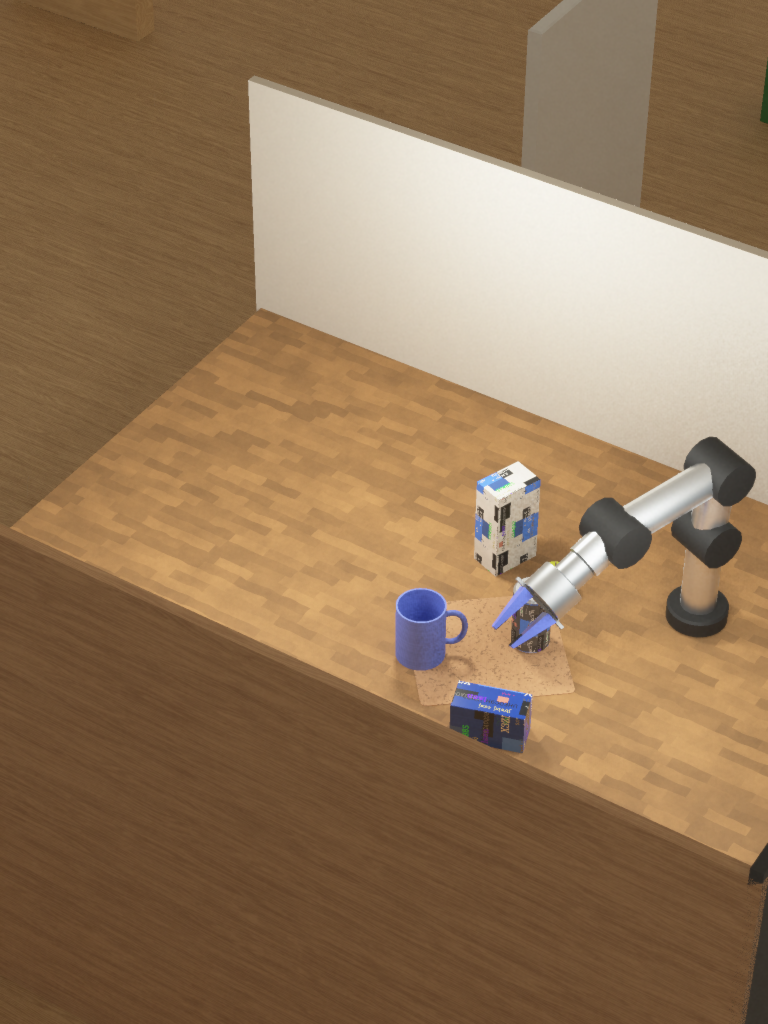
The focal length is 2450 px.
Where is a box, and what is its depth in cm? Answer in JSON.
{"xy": [506, 518], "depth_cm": 420.4}
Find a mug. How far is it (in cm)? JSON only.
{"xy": [423, 629], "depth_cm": 403.8}
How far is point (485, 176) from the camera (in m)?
4.36
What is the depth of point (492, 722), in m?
3.93
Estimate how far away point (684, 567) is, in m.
4.12
